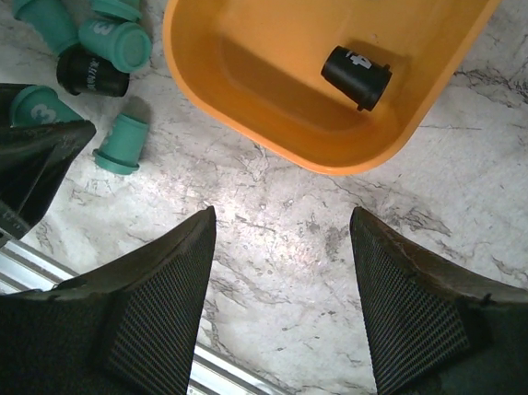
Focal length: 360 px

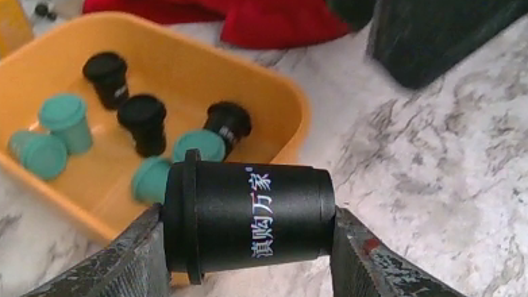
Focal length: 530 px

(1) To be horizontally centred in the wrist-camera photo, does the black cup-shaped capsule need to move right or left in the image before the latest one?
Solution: Left
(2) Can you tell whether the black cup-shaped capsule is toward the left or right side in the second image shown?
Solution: Left
